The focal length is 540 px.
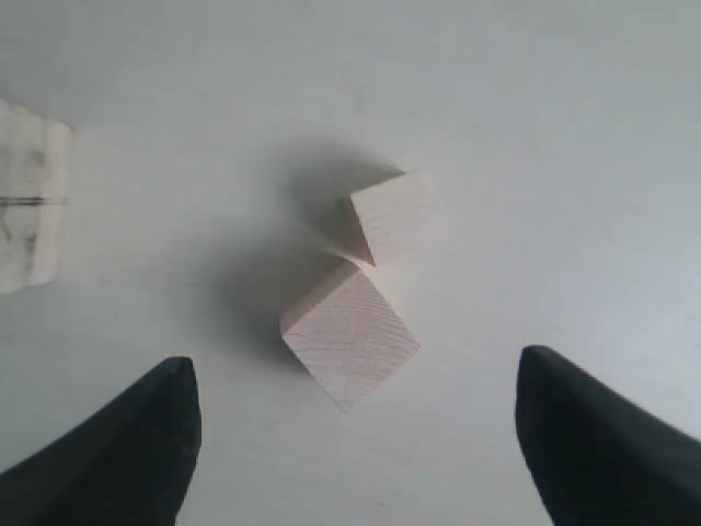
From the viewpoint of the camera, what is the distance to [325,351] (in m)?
0.247

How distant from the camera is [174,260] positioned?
28.8 cm

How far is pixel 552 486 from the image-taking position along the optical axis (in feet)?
0.321

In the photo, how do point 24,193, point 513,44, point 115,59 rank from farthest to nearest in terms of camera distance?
point 513,44 → point 115,59 → point 24,193

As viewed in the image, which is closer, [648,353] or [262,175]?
[262,175]

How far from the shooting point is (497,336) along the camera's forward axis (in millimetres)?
311

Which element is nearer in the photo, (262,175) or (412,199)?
(412,199)

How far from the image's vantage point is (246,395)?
29.5 cm

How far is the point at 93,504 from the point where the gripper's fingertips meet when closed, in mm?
60

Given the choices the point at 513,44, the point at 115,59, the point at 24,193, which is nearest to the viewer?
the point at 24,193

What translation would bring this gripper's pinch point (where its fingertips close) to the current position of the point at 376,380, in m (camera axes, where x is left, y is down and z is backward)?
(-0.011, 0.030, -0.129)

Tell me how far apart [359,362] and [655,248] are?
0.648 feet

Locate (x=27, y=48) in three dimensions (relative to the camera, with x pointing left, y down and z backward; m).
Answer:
(0.163, -0.098, -0.277)

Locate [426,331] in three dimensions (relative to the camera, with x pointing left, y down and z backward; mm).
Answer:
(-44, 51, -305)

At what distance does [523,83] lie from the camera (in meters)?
0.309

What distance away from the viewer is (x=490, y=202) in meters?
0.308

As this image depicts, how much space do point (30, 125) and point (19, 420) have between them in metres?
0.153

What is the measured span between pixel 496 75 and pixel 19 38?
0.830 ft

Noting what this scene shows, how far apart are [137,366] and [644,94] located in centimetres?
32.4

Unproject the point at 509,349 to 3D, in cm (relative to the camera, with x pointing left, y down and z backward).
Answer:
(-9.3, 6.2, -31.2)

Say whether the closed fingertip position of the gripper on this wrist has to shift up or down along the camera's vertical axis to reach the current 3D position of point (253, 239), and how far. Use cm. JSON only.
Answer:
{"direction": "up", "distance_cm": 3.5}

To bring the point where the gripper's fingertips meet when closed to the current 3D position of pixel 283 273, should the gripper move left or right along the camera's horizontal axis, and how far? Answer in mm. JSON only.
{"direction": "left", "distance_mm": 37}

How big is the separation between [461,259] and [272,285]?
107 millimetres

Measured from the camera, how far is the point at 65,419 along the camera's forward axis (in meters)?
0.283

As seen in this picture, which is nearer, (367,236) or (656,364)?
(367,236)

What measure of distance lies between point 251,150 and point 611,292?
0.223 metres

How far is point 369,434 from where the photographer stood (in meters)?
0.304
